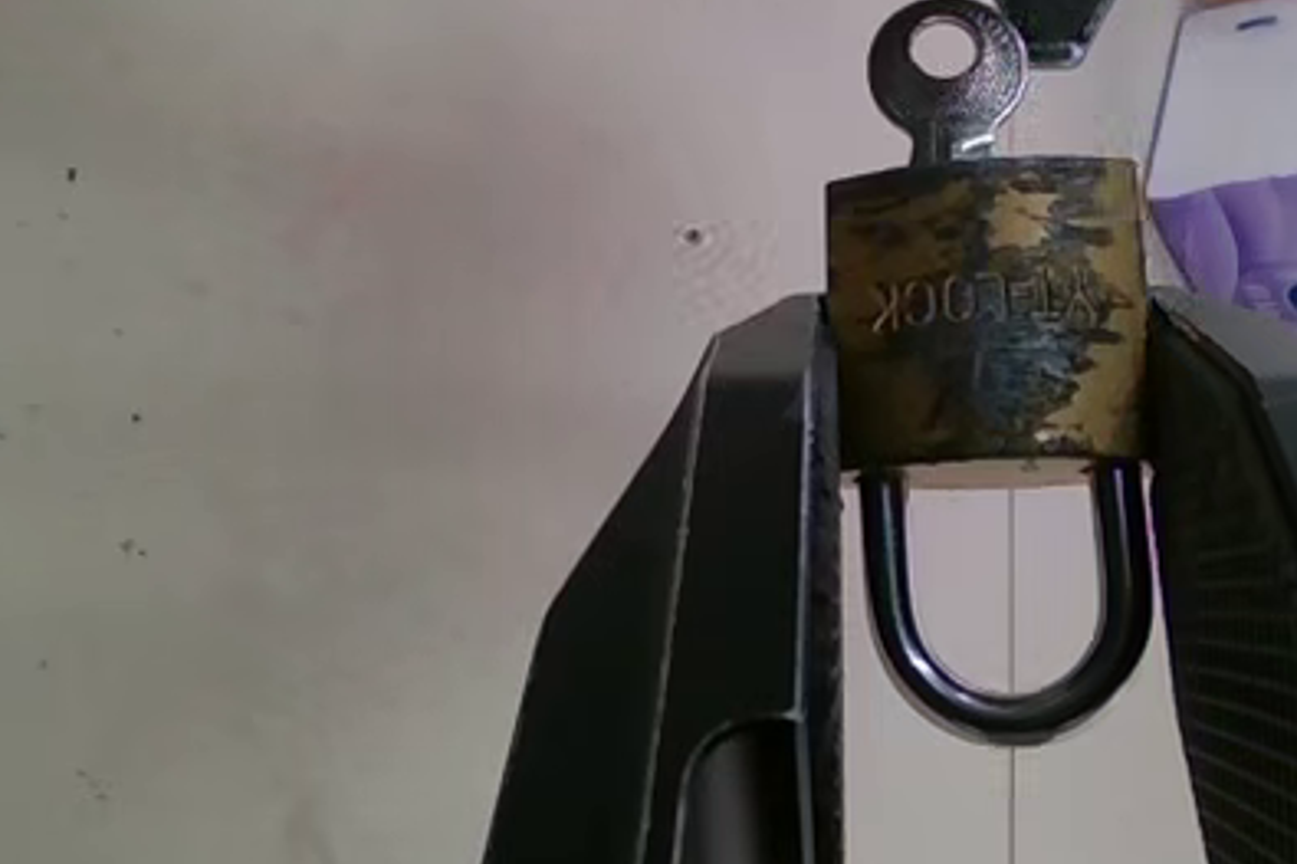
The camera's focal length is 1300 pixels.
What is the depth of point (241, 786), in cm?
15.5
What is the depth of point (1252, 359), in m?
0.080
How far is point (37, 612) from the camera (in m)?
0.139
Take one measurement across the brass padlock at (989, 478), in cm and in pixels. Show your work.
Actual size ~ 6.1 cm
Endpoints: (980, 3), (995, 739)
Apparent size = sqrt((995 - 980)**2 + (739 - 3)**2) = 736 px
